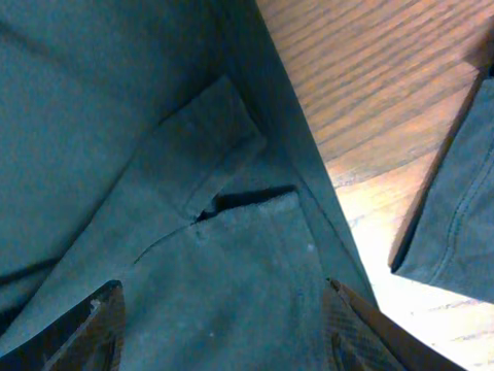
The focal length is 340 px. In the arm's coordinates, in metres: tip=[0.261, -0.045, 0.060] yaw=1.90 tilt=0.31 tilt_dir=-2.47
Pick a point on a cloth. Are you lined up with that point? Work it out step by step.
Cloth: at (486, 220)
Spot straight below the gripper: (237, 234)
Gap right in the image ≈ 0.113 m
Gap up in the image ≈ 0.011 m
Image right, in the arm's axes = (cos(yaw), sin(yaw)) = (cos(1.90), sin(1.90)) = (-0.323, 0.946)
Image up, in the arm's axes = (-sin(yaw), cos(yaw)) = (-0.946, -0.323)
Move = gap right × image right + gap up × image up = 0.113 × (-0.323, 0.946) + 0.011 × (-0.946, -0.323) = (-0.047, 0.103) m
Target = tip + move = (0.261, -0.045) + (-0.047, 0.103) = (0.214, 0.058) m
Distance to move = √((-0.047)² + 0.103²) = 0.113 m
Lined up (within 0.02 m)? 0.113 ≥ 0.02, so no
